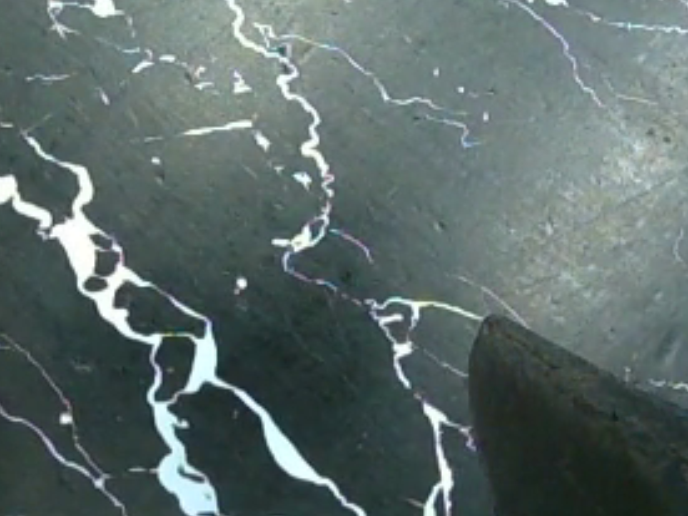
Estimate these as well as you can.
**Question:** Need to know the nearer one: the spot at pixel (624, 405) or the spot at pixel (375, 449).
A) the spot at pixel (624, 405)
B) the spot at pixel (375, 449)
**Answer:** A)

**Question:** closer one? the spot at pixel (527, 459) / the spot at pixel (589, 205)
A) the spot at pixel (527, 459)
B) the spot at pixel (589, 205)
**Answer:** A)

**Question:** Given the spot at pixel (509, 402) and the spot at pixel (158, 412), return the one farther from the camera.
A) the spot at pixel (158, 412)
B) the spot at pixel (509, 402)
**Answer:** A)

